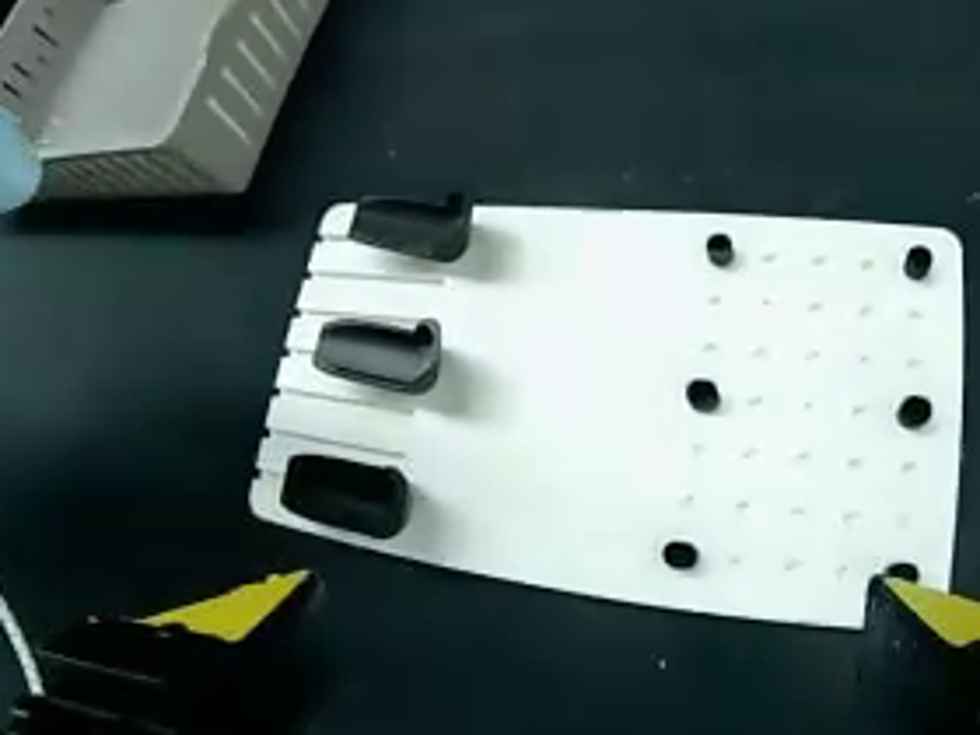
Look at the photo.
(1) Do you know how wide the board at (x=792, y=453) is (cm)? A rough figure will do.
Solution: Roughly 16cm.
(2) Can you tell me whether the grey box at (x=162, y=26) or the board at (x=792, y=453) is closer to the camera?
Solution: The board.
